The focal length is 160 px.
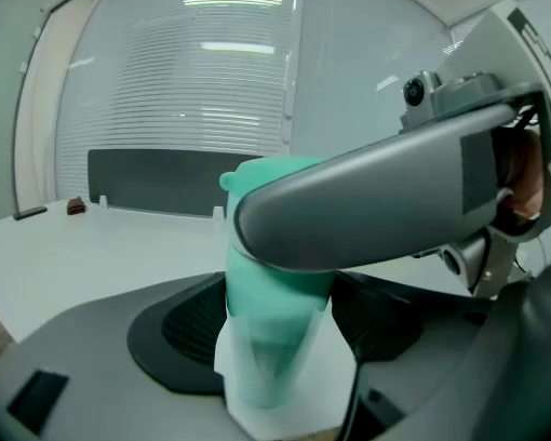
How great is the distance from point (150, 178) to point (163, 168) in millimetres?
75

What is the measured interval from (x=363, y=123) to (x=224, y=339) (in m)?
0.852

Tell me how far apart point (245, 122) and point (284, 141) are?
16.7 cm

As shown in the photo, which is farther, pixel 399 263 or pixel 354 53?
pixel 354 53

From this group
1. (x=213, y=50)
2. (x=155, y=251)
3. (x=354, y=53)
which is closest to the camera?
(x=155, y=251)

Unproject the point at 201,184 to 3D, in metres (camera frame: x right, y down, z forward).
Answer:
(-0.278, -0.130, 0.573)

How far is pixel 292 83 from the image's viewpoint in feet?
1.662

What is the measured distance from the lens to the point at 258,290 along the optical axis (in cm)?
7.3

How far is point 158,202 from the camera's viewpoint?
57.8cm

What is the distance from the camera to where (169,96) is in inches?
18.49

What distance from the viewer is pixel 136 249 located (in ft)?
1.194

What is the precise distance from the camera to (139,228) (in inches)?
18.24

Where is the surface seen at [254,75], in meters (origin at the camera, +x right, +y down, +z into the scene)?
(-0.088, -0.558, 0.482)

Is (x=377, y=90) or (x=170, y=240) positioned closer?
(x=170, y=240)

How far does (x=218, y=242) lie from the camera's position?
470mm

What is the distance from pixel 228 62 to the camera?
45.1cm

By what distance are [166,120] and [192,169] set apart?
0.779 feet

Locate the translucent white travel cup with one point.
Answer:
(259, 376)
